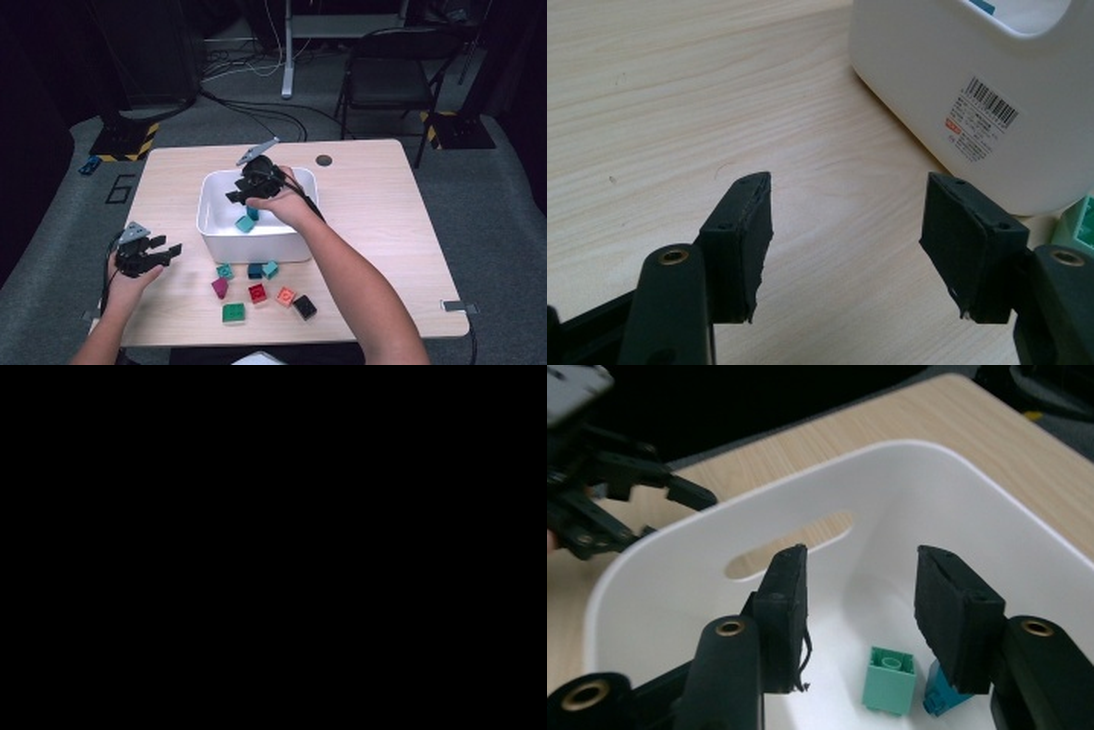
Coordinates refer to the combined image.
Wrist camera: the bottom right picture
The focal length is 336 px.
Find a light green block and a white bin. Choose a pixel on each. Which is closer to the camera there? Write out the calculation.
Light green block: pixel (888, 680), depth ≈ 21.6 cm
White bin: pixel (1000, 510), depth ≈ 15.5 cm
Compare the depths: 15.5 < 21.6
Closer to the camera: white bin
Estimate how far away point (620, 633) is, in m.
0.14
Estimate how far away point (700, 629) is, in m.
0.20
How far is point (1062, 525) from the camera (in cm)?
31.8
